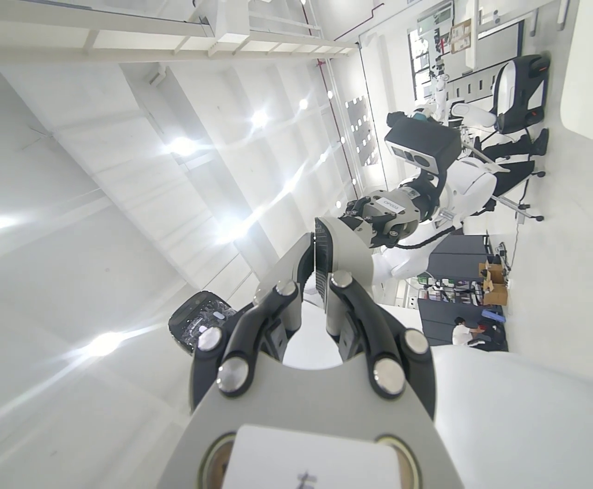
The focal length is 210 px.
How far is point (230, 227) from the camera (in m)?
5.113
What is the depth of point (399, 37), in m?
5.743
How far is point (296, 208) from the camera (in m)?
6.389
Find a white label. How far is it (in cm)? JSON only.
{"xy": [266, 457], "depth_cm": 4.5}
